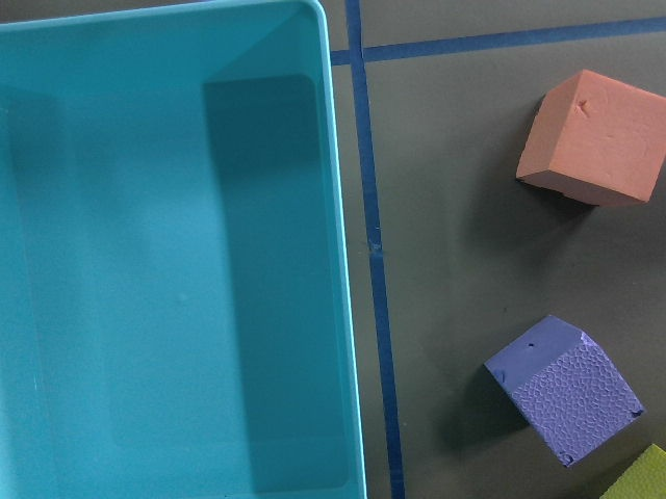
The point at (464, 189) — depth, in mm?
Roughly 343 mm.
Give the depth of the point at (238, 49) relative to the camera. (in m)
Maybe 0.290 m.
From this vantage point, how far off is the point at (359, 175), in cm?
About 34.4 cm from the camera.
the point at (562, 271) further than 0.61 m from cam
No
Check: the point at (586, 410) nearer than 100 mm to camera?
No
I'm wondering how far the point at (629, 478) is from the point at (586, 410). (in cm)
Roughly 10.7 cm.
